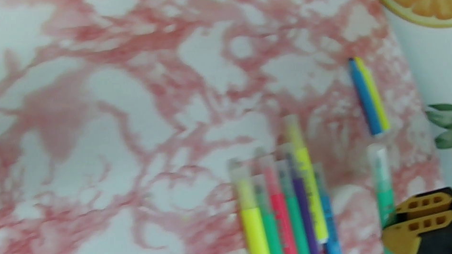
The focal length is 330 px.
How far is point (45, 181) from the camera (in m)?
0.187
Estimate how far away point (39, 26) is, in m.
0.198
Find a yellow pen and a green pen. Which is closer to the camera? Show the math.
Yellow pen: pixel (292, 126), depth ~ 32.0 cm
Green pen: pixel (271, 229), depth ~ 27.0 cm
Comparison: 27.0 < 32.0
Closer: green pen
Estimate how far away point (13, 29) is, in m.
0.184
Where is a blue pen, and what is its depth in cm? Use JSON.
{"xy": [332, 249], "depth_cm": 31.4}
